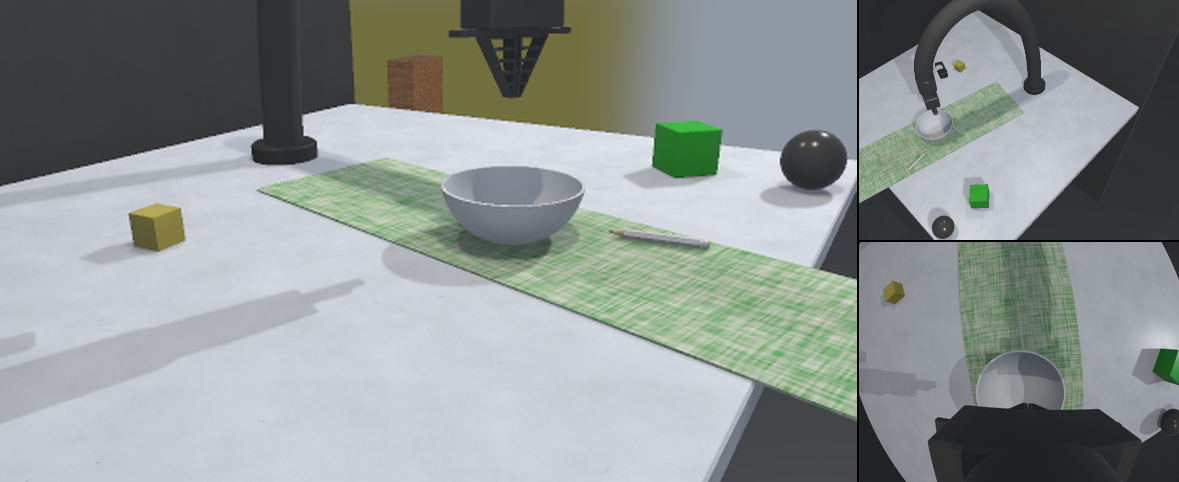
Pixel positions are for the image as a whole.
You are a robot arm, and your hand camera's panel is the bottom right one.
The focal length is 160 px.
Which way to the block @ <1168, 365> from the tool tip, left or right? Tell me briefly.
Right, that's it.
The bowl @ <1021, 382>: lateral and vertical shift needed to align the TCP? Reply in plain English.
0.005 m left and 0.004 m up in the gripper's own frame.
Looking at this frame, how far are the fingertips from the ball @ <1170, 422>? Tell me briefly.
Looks like 0.353 m.
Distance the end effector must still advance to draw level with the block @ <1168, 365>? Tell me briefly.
Approximately 0.077 m.
